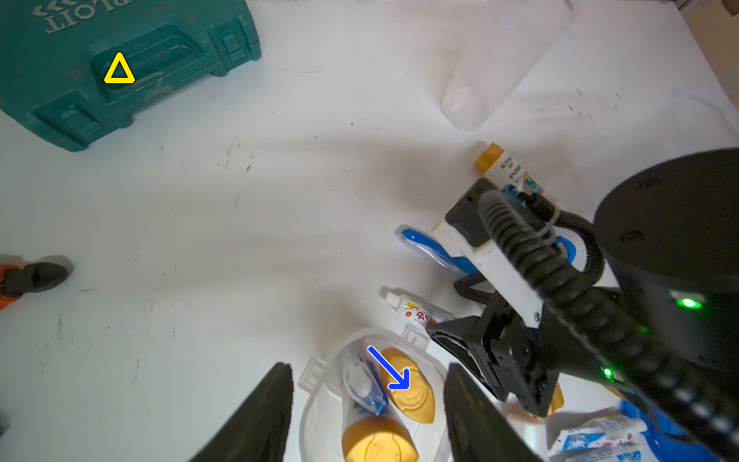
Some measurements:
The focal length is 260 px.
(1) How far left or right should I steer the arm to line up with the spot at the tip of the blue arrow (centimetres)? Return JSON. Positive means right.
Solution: {"right_cm": 2.2}
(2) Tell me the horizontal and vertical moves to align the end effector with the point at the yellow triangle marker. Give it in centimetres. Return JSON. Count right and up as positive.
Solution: {"right_cm": -25.8, "up_cm": 10.9}
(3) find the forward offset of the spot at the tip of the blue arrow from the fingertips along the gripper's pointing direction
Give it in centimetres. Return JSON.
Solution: {"estimate_cm": 3.3}
